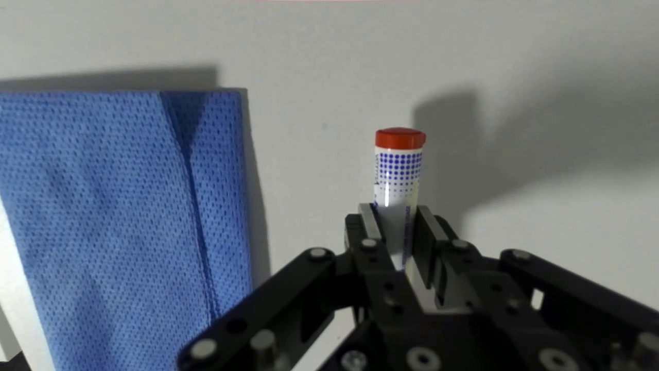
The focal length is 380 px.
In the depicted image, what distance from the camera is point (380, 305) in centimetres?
9.3

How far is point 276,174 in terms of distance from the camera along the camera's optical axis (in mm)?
191

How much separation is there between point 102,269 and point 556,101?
245 mm

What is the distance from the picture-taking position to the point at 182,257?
7.87 inches

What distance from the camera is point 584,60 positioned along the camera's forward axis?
0.17 m

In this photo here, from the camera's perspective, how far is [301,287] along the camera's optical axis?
0.10m

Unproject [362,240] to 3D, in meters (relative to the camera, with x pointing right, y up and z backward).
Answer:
(0.011, -0.019, -0.135)

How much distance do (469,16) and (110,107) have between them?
161 mm

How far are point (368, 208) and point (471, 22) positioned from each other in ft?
0.30

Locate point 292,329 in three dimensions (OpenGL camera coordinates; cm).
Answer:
(-1.0, -3.7, -10.0)

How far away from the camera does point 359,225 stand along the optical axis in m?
0.15

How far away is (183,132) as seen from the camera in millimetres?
178

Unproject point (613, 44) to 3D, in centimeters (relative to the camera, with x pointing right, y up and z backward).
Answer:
(12.2, 6.2, -16.2)

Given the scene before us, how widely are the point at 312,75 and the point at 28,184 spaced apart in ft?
0.49

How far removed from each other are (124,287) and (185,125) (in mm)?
103

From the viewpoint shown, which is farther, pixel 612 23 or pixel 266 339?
pixel 612 23

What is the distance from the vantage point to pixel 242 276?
0.660ft

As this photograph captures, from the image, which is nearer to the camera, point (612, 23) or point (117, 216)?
point (612, 23)

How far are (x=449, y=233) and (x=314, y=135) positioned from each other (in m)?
0.08

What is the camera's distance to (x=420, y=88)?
0.568 feet

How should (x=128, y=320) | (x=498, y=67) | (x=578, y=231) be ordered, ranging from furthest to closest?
(x=128, y=320) → (x=578, y=231) → (x=498, y=67)

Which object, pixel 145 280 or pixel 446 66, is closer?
pixel 446 66

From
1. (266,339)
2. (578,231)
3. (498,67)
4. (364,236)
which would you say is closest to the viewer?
(266,339)
